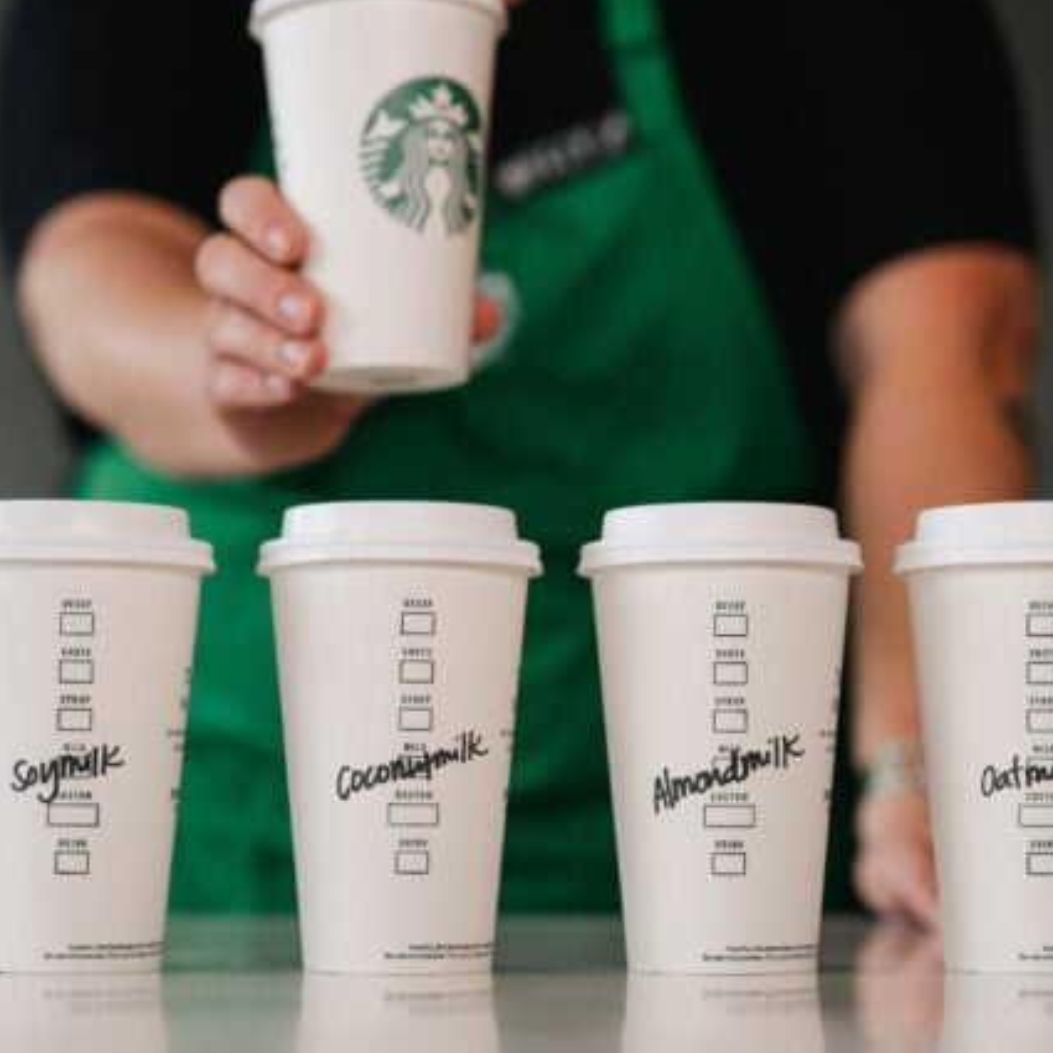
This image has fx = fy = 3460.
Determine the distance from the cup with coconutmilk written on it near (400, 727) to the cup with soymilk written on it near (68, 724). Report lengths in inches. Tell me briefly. ~4.2 inches
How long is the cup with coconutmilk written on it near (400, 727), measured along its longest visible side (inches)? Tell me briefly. About 5.9 inches.
